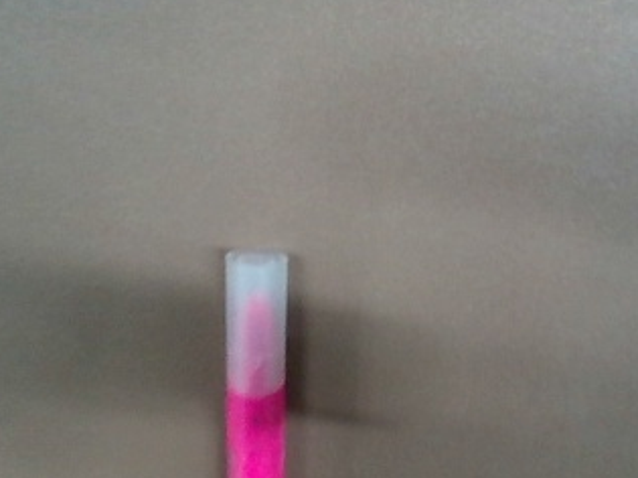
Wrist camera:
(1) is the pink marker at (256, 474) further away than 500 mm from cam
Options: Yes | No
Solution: No
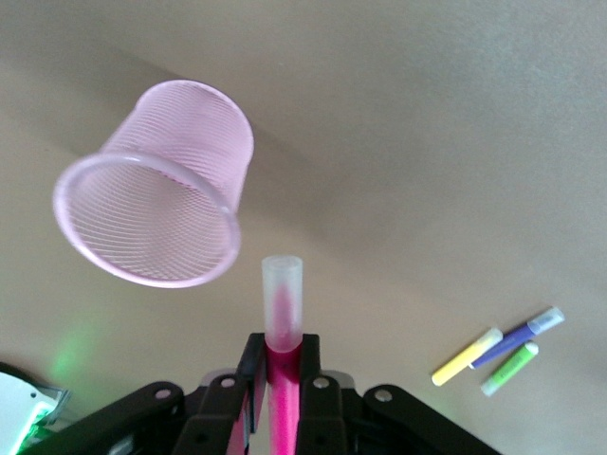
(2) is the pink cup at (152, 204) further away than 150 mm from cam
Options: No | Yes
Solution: Yes
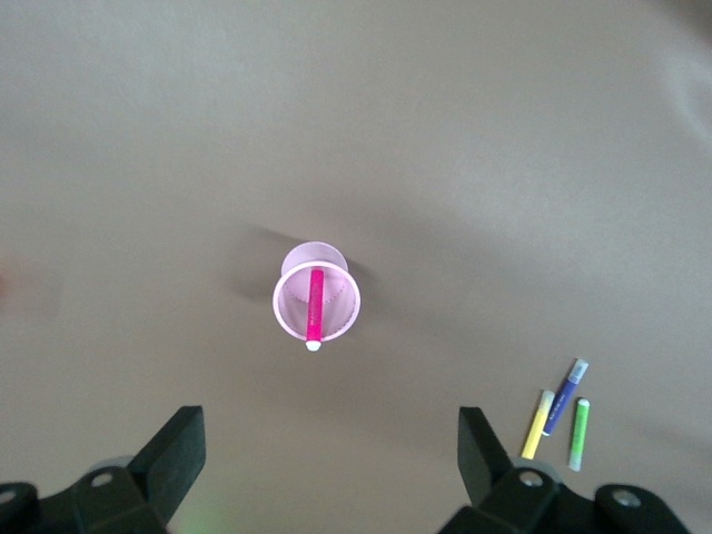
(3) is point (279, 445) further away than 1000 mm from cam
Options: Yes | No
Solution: No
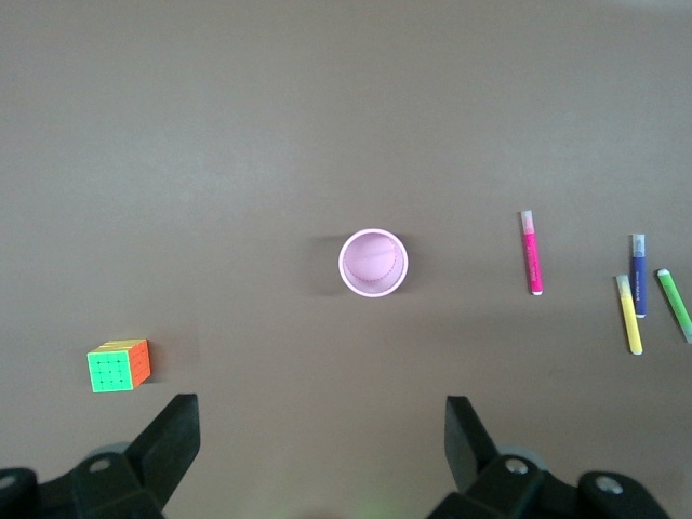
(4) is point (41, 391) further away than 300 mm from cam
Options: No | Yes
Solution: Yes
